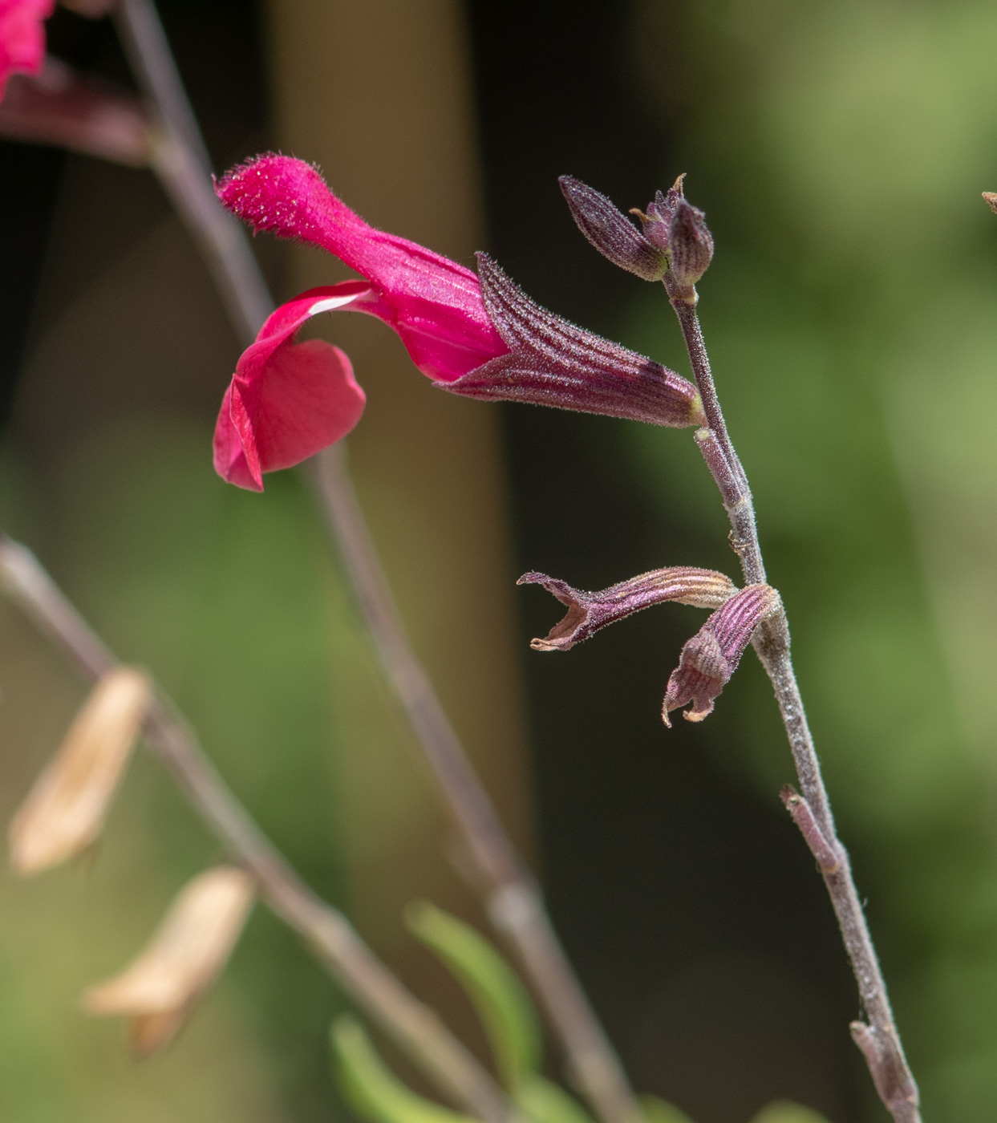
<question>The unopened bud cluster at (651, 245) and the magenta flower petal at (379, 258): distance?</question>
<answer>1.5 cm.</answer>
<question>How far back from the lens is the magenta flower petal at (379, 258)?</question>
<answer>7.6 cm.</answer>
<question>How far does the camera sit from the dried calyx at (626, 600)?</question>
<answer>6.5 cm.</answer>
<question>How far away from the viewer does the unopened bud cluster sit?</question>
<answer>6.6 cm.</answer>
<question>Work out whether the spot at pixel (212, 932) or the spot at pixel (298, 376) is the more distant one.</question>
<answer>The spot at pixel (212, 932).</answer>
